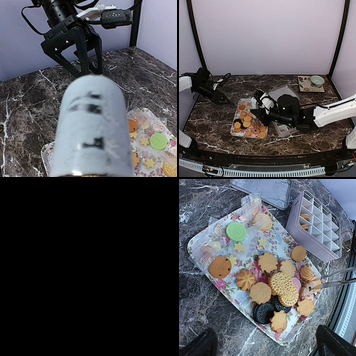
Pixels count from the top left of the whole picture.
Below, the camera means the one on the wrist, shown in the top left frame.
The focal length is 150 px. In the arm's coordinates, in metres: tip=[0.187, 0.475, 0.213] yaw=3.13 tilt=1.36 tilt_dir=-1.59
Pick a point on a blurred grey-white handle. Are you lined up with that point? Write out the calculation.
Blurred grey-white handle: at (91, 131)
Spot straight below the gripper: (91, 162)
Gap right in the picture ≈ -0.002 m
Gap up in the picture ≈ -0.002 m
Picture right, in the arm's axes = (cos(yaw), sin(yaw)) = (cos(3.13), sin(3.13)) = (-1.000, 0.012)
Picture up, in the arm's axes = (-sin(yaw), cos(yaw)) = (-0.012, -1.000)
Move = gap right × picture right + gap up × picture up = -0.002 × (-1.000, 0.012) + (-0.002) × (-0.012, -1.000) = (0.002, 0.002) m
New position = tip + move = (0.187, 0.475) + (0.002, 0.002) = (0.189, 0.477) m
Distance to move = √(0.002² + 0.002²) = 0.003 m
Lined up (within 0.02 m)? 0.003 < 0.02, so yes
